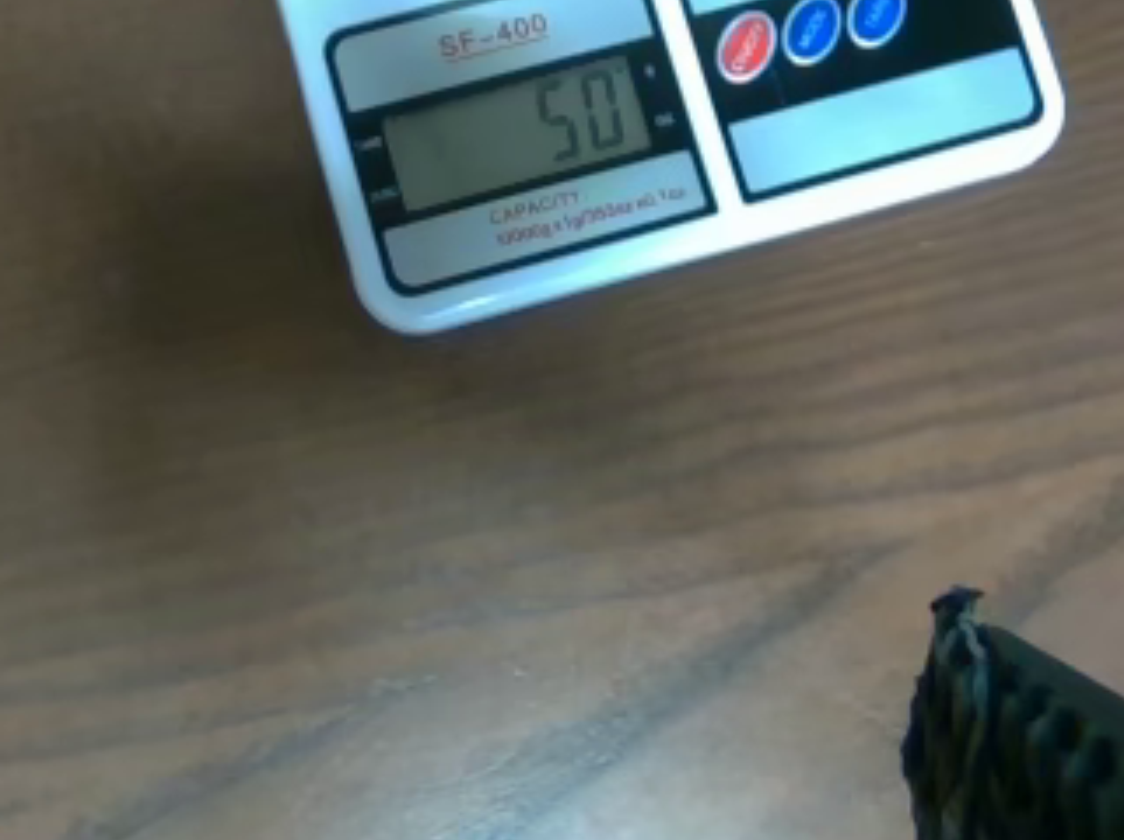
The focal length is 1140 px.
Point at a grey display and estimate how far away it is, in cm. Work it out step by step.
Location: (554, 124)
Opposite edges: (396, 165), (640, 101)
Apparent size = √((640 − 396)² + (165 − 101)²) = 252 px
True size ≈ 5.1 cm
Distance = focal length × true size / apparent size = 1140 × 5.1 / 252 = 23.1 cm
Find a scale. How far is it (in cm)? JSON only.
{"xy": [663, 22], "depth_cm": 23.0}
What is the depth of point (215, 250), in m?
0.24
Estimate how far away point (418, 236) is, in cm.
22.3
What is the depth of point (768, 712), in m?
0.22
